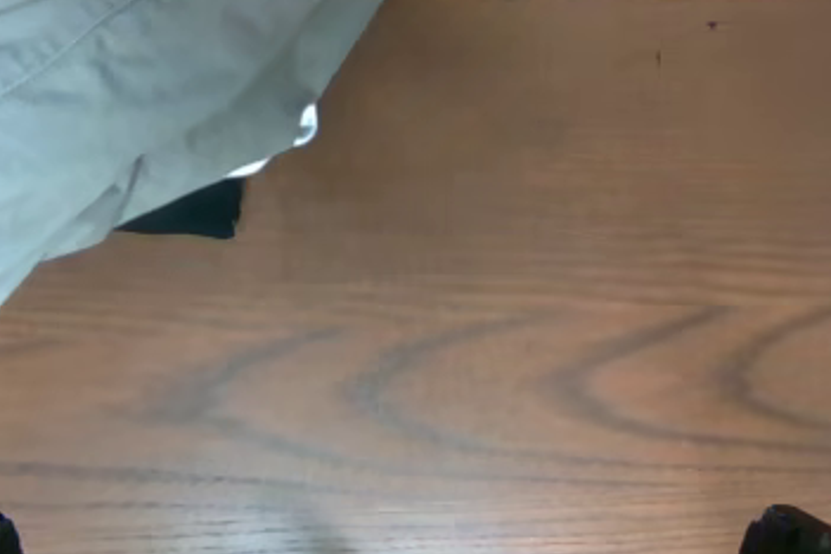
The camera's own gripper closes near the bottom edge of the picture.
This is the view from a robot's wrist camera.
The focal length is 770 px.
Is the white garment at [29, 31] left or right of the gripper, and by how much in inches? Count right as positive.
-5.1

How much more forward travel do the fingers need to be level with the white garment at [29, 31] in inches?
8.6

